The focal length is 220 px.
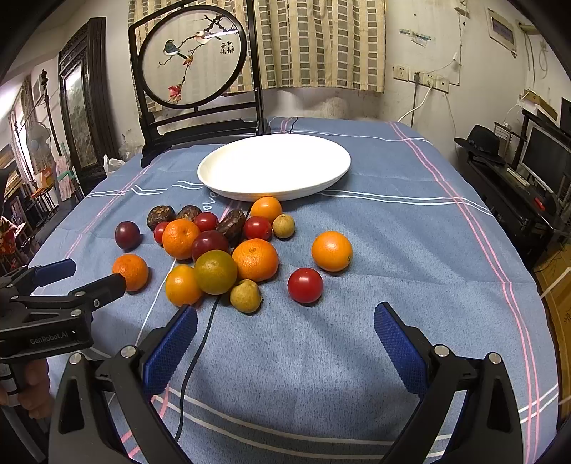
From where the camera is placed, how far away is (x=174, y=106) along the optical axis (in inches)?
17.42

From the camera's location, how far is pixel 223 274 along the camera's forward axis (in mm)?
166

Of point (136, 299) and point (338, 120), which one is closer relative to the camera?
point (136, 299)

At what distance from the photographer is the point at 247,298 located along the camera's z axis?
173 millimetres

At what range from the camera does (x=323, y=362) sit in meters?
0.145

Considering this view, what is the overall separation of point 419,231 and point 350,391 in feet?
0.670

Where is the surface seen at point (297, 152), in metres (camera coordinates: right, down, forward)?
(0.021, -0.183, 0.418)

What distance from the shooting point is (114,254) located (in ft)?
0.802

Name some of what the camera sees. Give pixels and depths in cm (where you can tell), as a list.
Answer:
- empty white plate (274, 165): 38.1 cm
- thin black cable (195, 360)
- small pear-like fruit (245, 295): 17.3 cm
- greenish orange (215, 271): 16.4 cm
- cherry tomato (305, 285): 17.3 cm
- lone tangerine (131, 271): 18.7 cm

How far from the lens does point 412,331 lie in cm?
7.8

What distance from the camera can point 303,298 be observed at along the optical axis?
0.174m

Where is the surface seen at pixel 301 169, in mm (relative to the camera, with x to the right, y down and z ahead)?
(25, -127, 366)

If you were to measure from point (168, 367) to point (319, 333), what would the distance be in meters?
0.121

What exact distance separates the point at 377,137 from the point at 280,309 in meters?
0.533

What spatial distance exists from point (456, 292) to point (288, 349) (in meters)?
0.171

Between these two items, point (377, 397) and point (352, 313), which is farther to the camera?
point (352, 313)

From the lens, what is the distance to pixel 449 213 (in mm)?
251

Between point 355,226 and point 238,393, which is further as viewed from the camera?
point 355,226
